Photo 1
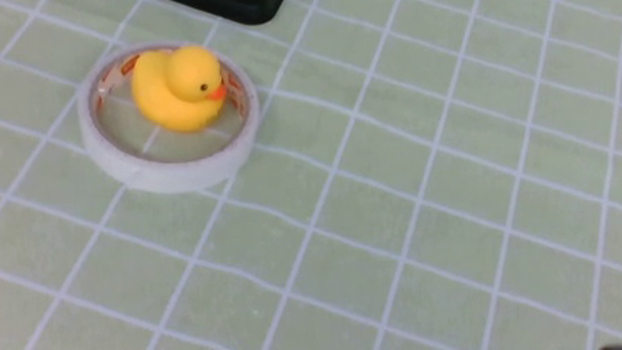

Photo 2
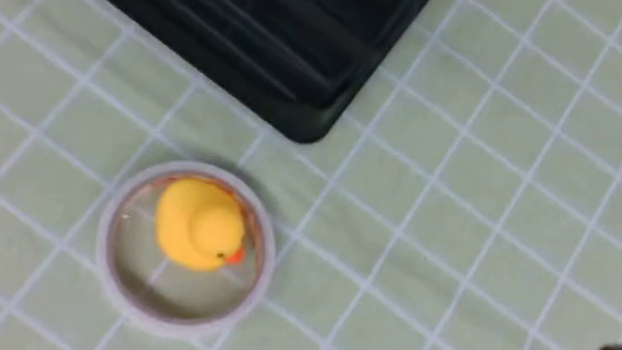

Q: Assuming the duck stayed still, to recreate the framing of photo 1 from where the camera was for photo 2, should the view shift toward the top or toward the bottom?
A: Toward the bottom.
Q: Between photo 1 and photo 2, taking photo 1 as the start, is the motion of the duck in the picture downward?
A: Yes.
